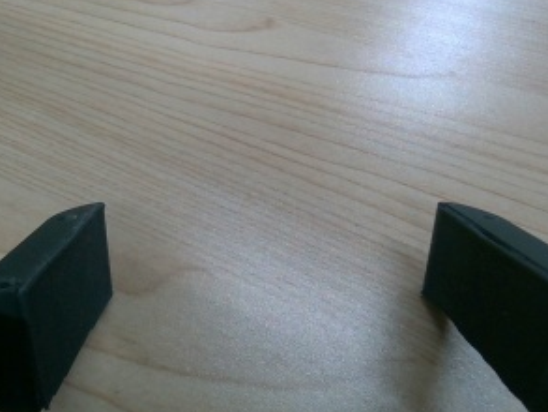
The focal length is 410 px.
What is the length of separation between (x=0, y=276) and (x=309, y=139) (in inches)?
3.59

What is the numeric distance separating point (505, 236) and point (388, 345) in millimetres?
38

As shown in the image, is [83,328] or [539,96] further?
[539,96]

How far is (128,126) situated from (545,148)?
129 millimetres

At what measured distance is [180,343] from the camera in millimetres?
95

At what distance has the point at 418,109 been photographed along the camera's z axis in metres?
0.136

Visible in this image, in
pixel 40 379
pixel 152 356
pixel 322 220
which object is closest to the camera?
pixel 40 379

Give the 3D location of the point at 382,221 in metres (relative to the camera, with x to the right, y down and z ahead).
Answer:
(0.030, 0.004, 0.115)

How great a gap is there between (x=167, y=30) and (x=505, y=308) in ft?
0.439

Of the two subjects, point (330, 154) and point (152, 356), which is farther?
point (330, 154)

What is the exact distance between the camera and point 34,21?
14.3cm

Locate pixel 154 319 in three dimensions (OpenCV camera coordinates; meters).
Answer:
(-0.029, 0.028, 0.097)

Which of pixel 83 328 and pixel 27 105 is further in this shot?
pixel 27 105

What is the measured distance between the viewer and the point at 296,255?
0.109 m

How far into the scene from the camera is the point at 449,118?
0.442 ft

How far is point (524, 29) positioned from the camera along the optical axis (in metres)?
0.158

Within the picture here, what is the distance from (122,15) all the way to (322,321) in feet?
0.425

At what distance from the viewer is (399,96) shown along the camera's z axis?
13.8 centimetres

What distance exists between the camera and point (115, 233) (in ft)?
0.351

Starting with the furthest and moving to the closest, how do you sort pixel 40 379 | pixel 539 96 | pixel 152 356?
pixel 539 96 > pixel 152 356 > pixel 40 379

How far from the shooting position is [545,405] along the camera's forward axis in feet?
0.226

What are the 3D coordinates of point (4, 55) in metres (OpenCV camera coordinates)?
(-0.096, -0.054, 0.134)
